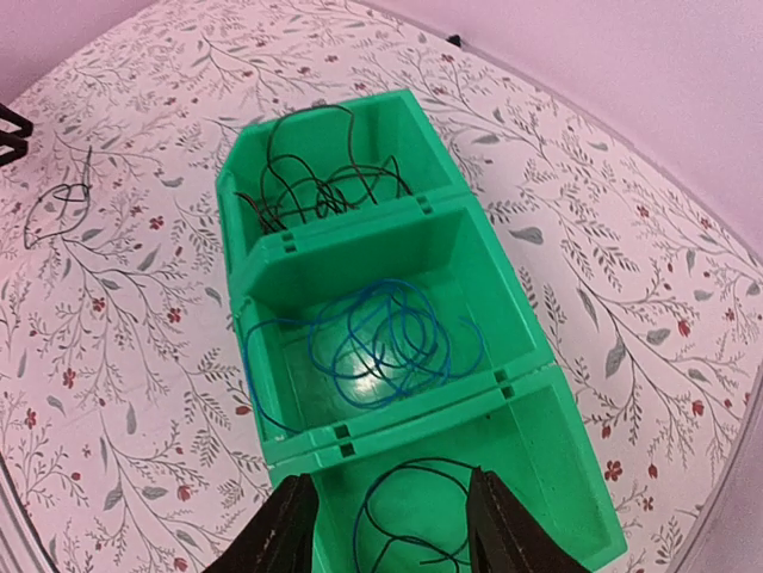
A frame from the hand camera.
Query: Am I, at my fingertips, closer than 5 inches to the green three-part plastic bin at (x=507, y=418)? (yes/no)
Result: No
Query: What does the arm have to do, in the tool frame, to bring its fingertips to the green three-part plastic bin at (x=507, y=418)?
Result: Right by 3.4 inches / down by 4.5 inches / forward by 5.5 inches
